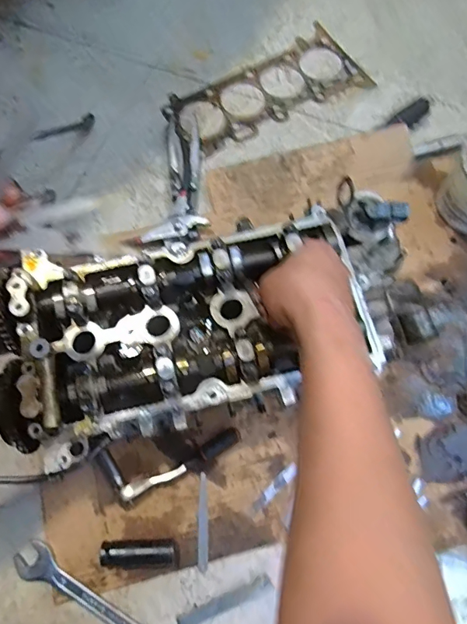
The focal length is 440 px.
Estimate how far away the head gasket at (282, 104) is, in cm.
72.1
